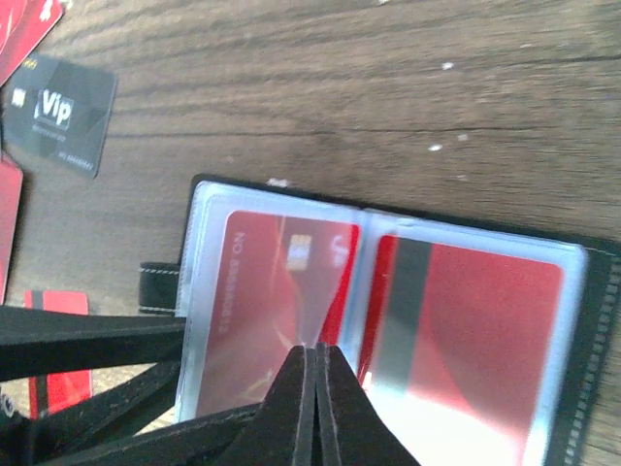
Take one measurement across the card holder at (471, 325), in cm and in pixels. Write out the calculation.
Real size ≈ 16.8 cm
Opposite edges: (141, 291), (601, 365)
Size in the image = sqrt((601 - 141)^2 + (365 - 291)^2) = 466 px
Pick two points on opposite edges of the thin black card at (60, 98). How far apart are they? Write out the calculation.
Real size ≈ 5.4 cm
Opposite edges: (45, 157), (70, 62)
Size in the image = sqrt((70 - 45)^2 + (157 - 62)^2) = 98 px
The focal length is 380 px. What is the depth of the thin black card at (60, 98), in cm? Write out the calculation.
Depth = focal length * real size / size in the image = 380 * 5.4 / 98 = 20.9 cm
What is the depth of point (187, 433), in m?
0.071
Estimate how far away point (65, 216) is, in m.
0.205
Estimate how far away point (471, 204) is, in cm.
12.5
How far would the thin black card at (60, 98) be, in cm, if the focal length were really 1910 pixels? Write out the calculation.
Depth = focal length * real size / size in the image = 1910 * 5.4 / 98 = 105.2 cm
